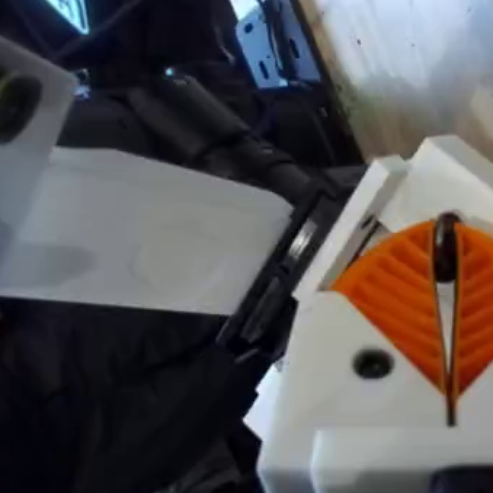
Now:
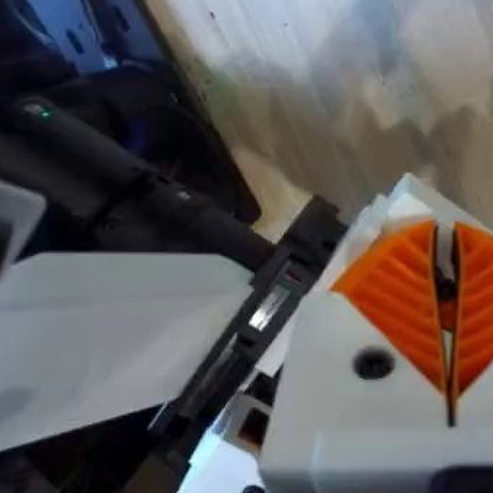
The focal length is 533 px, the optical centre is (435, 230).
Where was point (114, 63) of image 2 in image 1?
[285, 83]
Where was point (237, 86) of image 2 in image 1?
[374, 102]
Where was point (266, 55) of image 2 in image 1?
[397, 74]
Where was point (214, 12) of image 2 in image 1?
[360, 39]
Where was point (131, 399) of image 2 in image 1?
[188, 300]
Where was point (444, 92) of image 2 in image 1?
out of view
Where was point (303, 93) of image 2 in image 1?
[424, 107]
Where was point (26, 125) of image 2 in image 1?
[174, 96]
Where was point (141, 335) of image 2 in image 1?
[189, 237]
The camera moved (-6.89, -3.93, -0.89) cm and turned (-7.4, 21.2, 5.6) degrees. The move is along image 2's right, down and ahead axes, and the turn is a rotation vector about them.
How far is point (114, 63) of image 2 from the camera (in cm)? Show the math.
Match in image 1: (285, 83)
Lens distortion: small
Corrected for the turn = (285, 83) rotated by (7.4, -21.2, -5.6) degrees = (-4, -5)
Disparity in x = -4 - 114 = -118 px
Pixels from centre = -4 - 435 = -439 px
Depth = (focal length * move right - pixels from centre * move ahead) / disparity = (533 * (-6.89) - (-439) * (-0.89)) / (-118) = (-3672.37 - 390.71) / (-118) = -4063.08 / (-118) = 34.4 cm
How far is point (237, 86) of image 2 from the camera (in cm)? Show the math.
Match in image 1: (374, 102)
Lens distortion: small
Corrected for the turn = (374, 102) rotated by (7.4, -21.2, -5.6) degrees = (128, 22)
Disparity in x = 128 - 237 = -109 px
Pixels from centre = 128 - 435 = -307 px
Depth = (focal length * move right - pixels from centre * move ahead) / disparity = (533 * (-6.89) - (-307) * (-0.89)) / (-109) = (-3672.37 - 273.23) / (-109) = -3945.6 / (-109) = 36.2 cm
